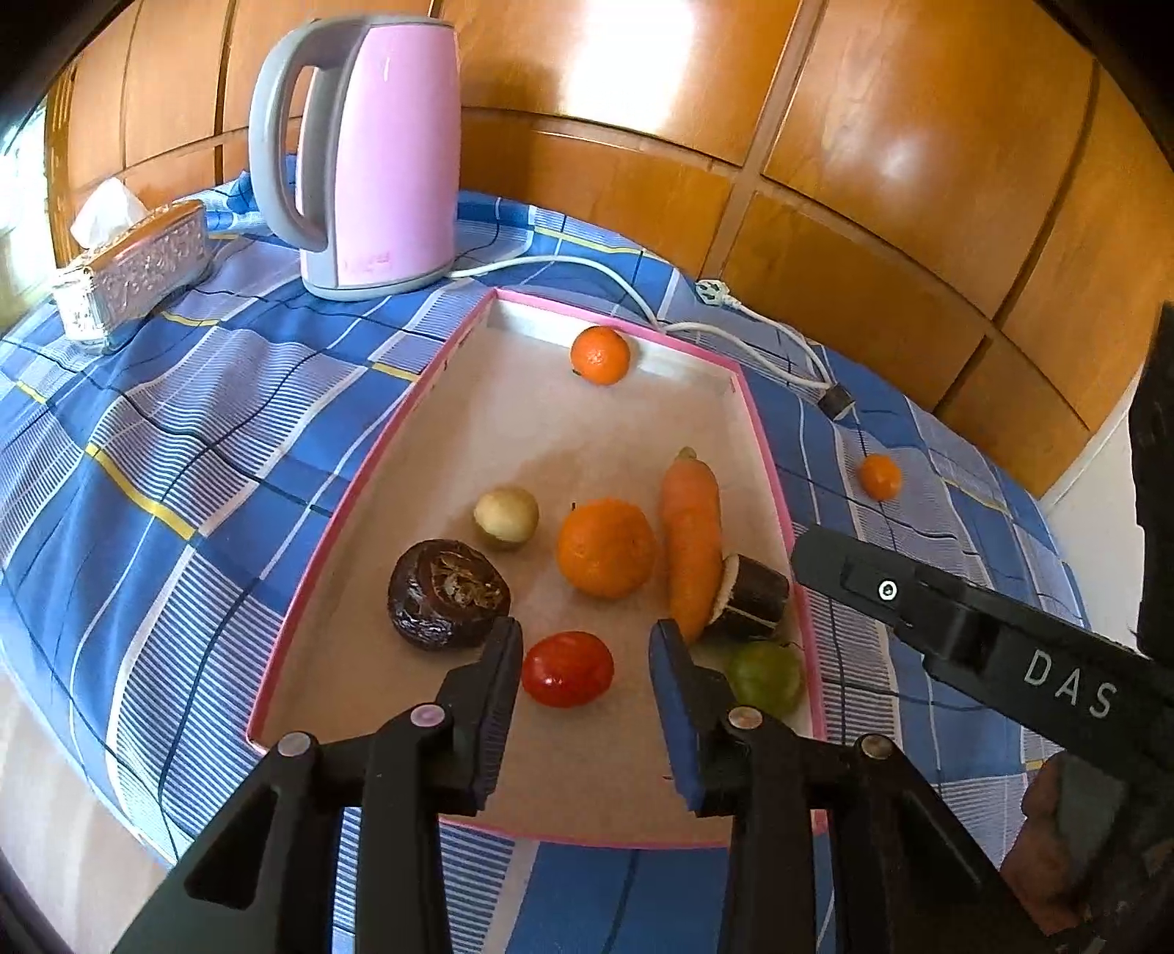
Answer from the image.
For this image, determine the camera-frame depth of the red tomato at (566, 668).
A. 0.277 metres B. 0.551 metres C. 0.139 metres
C. 0.139 metres
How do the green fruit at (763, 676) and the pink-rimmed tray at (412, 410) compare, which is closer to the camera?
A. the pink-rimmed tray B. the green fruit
B. the green fruit
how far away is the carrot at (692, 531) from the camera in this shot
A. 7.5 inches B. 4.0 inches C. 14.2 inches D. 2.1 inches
A. 7.5 inches
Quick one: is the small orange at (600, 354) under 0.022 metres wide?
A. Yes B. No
B. No
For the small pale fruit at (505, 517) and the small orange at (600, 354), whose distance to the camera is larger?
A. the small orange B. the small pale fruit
A. the small orange
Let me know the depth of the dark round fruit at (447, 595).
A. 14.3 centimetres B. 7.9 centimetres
A. 14.3 centimetres
